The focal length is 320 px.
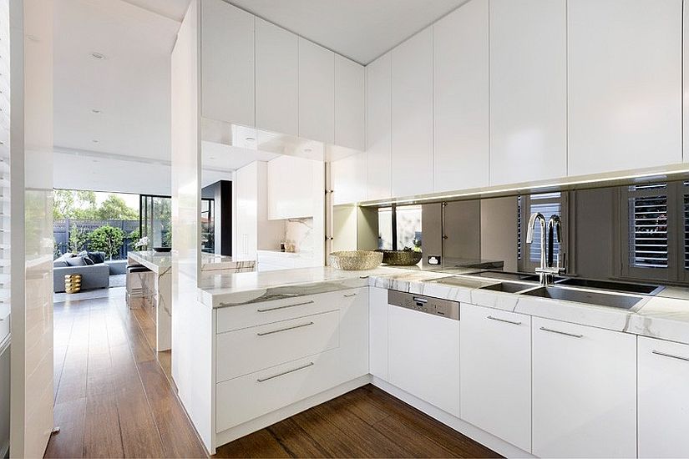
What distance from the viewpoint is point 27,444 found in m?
1.37

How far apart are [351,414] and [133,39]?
3.06 meters

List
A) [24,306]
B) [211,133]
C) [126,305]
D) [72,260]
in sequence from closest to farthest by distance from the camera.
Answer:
[24,306]
[211,133]
[126,305]
[72,260]

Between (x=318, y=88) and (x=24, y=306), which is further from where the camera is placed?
(x=318, y=88)

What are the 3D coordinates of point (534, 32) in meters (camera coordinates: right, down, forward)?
(1.05, -1.09, 1.79)

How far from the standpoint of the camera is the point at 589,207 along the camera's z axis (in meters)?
1.86

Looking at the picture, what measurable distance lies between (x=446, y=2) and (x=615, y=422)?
7.94ft

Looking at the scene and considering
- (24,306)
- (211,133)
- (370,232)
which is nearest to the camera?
(24,306)

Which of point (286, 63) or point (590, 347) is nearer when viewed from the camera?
point (590, 347)

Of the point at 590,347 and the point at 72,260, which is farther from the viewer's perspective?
the point at 72,260

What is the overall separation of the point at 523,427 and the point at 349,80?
2646mm

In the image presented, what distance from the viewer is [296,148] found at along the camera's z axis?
274 centimetres

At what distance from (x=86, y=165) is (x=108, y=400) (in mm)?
5487

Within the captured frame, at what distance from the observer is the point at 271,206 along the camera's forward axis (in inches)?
225

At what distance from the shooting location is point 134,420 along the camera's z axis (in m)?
2.00

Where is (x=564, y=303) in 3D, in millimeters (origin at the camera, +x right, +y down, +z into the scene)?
(974, 328, 1438)

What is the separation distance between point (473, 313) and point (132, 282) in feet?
19.6

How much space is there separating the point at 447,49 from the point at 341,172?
52.4 inches

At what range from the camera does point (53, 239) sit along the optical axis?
178 cm

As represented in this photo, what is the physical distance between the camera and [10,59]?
126cm

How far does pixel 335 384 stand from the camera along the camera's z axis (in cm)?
218

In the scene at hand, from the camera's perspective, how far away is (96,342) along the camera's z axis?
346 centimetres

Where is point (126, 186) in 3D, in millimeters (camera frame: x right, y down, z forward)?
(-5524, -1090, 8211)
